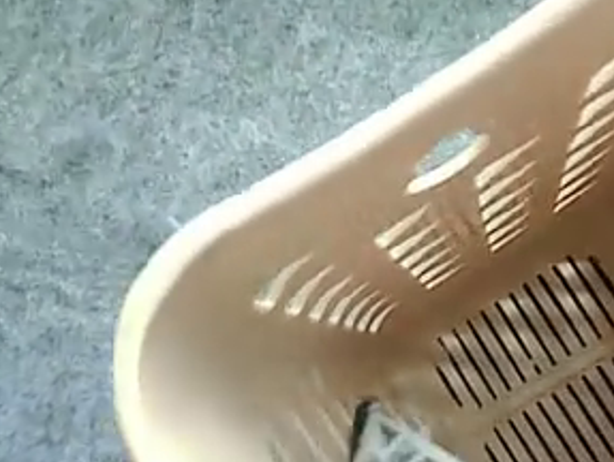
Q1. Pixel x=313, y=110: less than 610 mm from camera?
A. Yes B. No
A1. A.

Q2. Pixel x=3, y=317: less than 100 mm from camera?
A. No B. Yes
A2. A.

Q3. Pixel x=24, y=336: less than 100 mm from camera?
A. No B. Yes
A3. A.

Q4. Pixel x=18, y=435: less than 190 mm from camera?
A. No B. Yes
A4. A.

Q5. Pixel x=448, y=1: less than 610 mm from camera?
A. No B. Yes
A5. B.

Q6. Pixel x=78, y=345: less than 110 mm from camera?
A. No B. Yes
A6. A.

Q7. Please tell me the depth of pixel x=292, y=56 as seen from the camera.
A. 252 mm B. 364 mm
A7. A.

